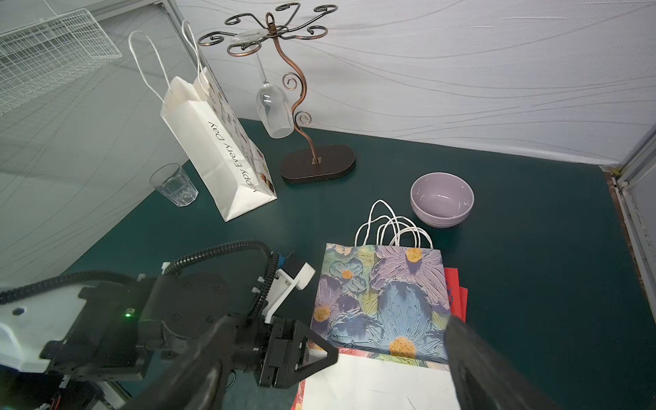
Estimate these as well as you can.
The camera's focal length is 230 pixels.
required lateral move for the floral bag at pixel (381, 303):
right
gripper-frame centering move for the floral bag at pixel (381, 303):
7.0 cm to the right; 21.4 cm down
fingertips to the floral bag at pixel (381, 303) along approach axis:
19.8 cm
